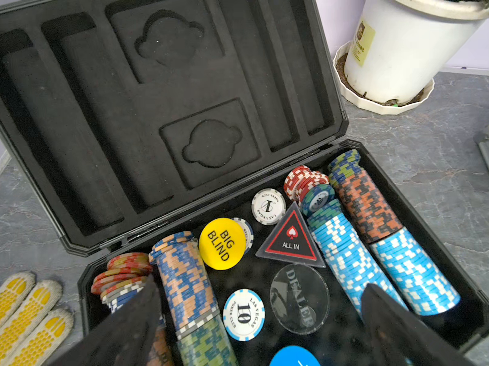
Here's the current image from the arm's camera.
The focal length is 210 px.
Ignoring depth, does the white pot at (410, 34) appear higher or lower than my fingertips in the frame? higher
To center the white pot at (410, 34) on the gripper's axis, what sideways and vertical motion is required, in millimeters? right by 191; up by 124
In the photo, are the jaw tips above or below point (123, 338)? above
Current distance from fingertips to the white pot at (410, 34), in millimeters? 328
